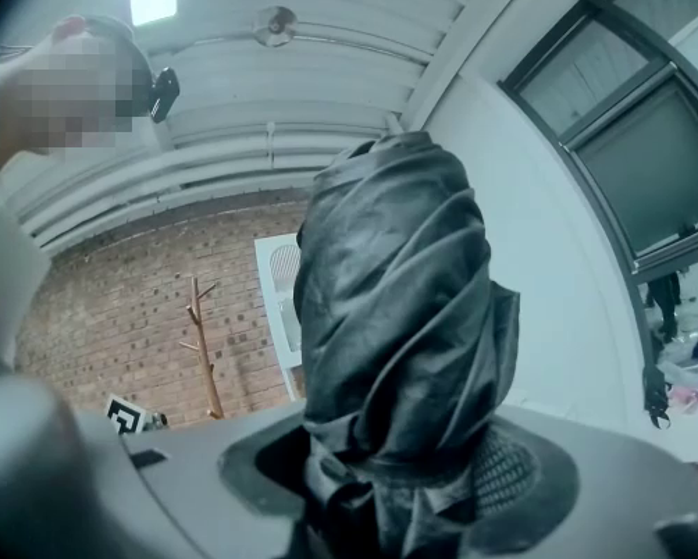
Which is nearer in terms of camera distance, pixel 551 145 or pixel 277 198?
pixel 551 145

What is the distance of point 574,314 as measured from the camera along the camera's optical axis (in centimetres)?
62.8

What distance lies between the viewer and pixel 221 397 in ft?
3.29

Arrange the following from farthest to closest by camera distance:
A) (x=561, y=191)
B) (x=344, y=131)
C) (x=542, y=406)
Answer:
(x=344, y=131)
(x=542, y=406)
(x=561, y=191)

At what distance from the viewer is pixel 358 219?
0.07m

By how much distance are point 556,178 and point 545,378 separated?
1.07 metres

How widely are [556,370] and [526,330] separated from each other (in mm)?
287

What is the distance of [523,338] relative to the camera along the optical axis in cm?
91.2

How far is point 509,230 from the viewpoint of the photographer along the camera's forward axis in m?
0.94

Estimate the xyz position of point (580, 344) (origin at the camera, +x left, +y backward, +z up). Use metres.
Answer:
(-1.080, -0.596, -0.294)

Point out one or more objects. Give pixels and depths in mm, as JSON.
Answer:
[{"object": "umbrella", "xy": [392, 305], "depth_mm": 59}]

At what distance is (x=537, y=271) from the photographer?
0.81 meters

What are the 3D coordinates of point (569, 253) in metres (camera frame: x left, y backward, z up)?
(-0.988, -0.640, 0.145)

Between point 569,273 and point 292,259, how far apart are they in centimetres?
134.7

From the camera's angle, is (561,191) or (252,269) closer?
(561,191)

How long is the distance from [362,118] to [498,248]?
1447 mm

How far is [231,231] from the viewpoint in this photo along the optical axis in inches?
53.70

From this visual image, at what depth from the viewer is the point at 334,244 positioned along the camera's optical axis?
0.07m
